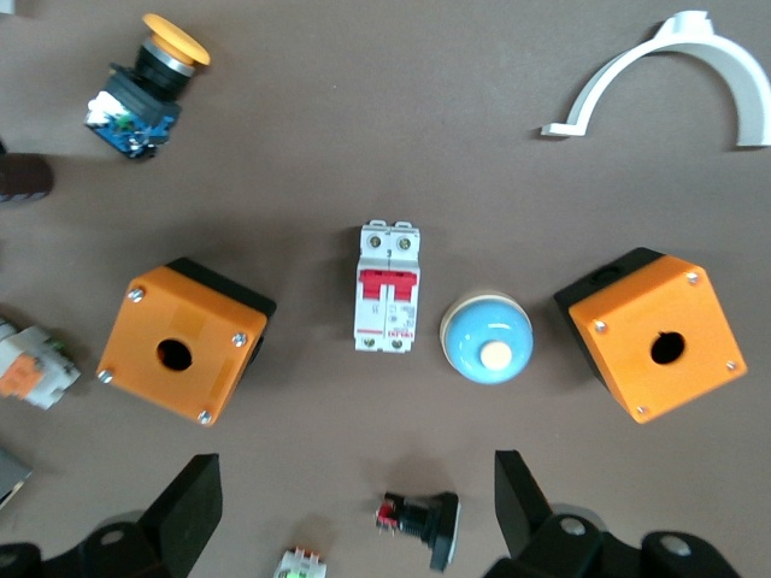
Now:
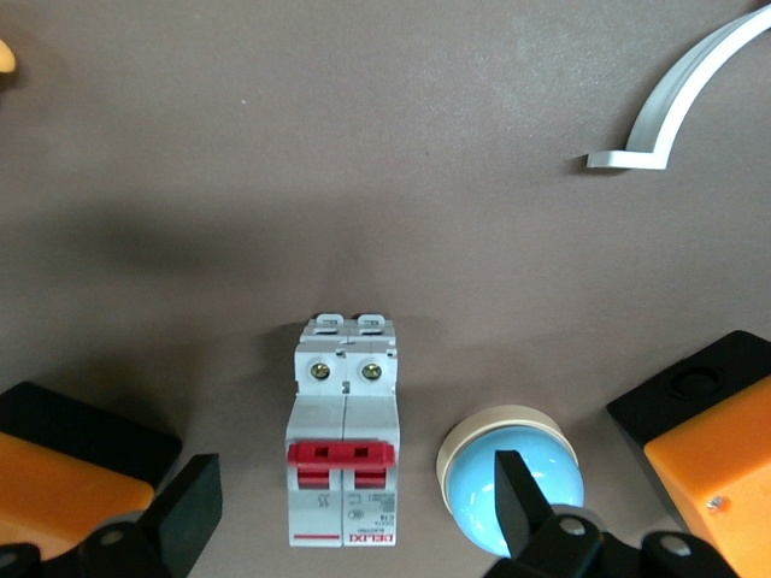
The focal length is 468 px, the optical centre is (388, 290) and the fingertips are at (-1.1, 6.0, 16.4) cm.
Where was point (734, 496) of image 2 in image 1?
[611, 324]
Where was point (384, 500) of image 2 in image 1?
[409, 310]
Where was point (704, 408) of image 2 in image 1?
[606, 285]
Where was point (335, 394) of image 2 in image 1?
[383, 257]
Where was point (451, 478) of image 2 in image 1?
[449, 331]
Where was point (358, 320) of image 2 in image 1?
[395, 225]
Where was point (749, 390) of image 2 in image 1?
[635, 272]
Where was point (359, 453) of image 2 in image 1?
[397, 278]
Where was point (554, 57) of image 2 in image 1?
[523, 66]
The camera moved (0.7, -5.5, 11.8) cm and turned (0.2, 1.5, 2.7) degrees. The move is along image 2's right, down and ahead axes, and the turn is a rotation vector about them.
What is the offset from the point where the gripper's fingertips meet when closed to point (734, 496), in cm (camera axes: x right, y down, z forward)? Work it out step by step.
Match in image 1: (611, 324)
Lens distortion: small
Without the rotation = (611, 324) rotated by (-0.2, -1.5, -2.7) degrees = (598, 315)
Shift in y = 315 - 496 = -181 px
Pixels from centre = 315 - 290 = 25 px
Depth = (focal length * move down - pixels from centre * move ahead) / shift = (468 * (-5.5) - 25 * 11.8) / (-181) = (-2574 - 295) / (-181) = -2869 / (-181) = 15.9 cm
Right of the camera = (x - centre x) * depth / focal length = (734 - 388) * 15.9 / 468 = 11.8 cm
Down from the camera = (y - centre y) * depth / focal length = (496 - 290) * 15.9 / 468 = 7.0 cm
Offset = (right, down, depth) - fingertips = (11.8, 7.0, 15.9) - (-1.1, 6.0, 16.4) = (12.9, 1.0, -0.5) cm
Between the fingers? no
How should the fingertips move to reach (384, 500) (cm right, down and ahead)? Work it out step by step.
Match in image 1: (409, 310)
Lens distortion: small
Without the rotation = (409, 310) rotated by (-0.2, -1.5, -2.7) degrees = (398, 311)
Shift in y = 311 - 500 = -189 px
Pixels from centre = 311 - 290 = 21 px
Depth = (focal length * move down - pixels from centre * move ahead) / shift = (468 * (-5.5) - 21 * 11.8) / (-189) = (-2574 - 247.8) / (-189) = -2821.8 / (-189) = 14.9 cm
Right of the camera = (x - centre x) * depth / focal length = (384 - 388) * 14.9 / 468 = -0.1 cm
Down from the camera = (y - centre y) * depth / focal length = (500 - 290) * 14.9 / 468 = 6.7 cm
Offset = (right, down, depth) - fingertips = (-0.1, 6.7, 14.9) - (-1.1, 6.0, 16.4) = (1.0, 0.7, -1.5) cm
Between the fingers? yes
